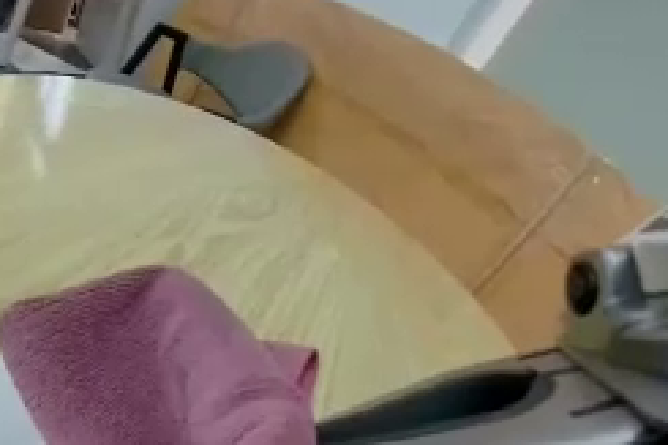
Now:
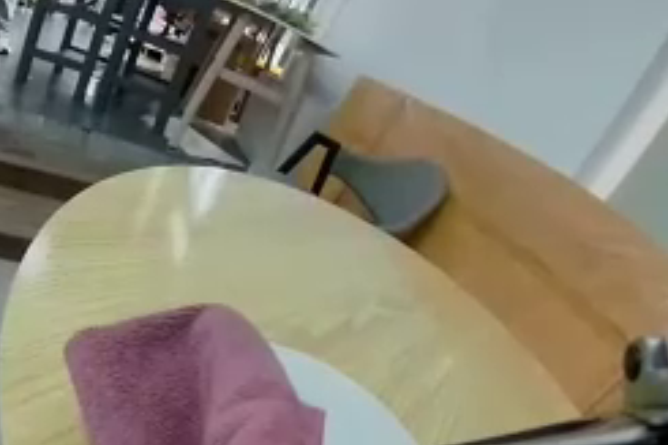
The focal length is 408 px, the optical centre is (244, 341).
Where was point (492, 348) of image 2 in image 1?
[374, 245]
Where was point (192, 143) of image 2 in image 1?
[24, 57]
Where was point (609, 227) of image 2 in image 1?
[486, 97]
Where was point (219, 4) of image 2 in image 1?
out of view
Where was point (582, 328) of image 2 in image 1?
[461, 202]
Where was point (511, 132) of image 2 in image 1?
[374, 5]
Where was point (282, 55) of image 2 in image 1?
out of view
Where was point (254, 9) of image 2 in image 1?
out of view
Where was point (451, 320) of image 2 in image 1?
[322, 220]
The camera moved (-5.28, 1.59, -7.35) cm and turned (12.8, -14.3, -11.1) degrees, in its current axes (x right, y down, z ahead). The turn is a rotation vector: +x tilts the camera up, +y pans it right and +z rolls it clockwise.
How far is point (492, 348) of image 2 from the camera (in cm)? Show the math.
In image 1: (374, 245)
Lens distortion: too large to triangulate
Depth by eye ≈ 42.4 cm
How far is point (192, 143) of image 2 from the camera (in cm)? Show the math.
In image 1: (24, 57)
Lens distortion: too large to triangulate
Depth by eye ≈ 215.9 cm
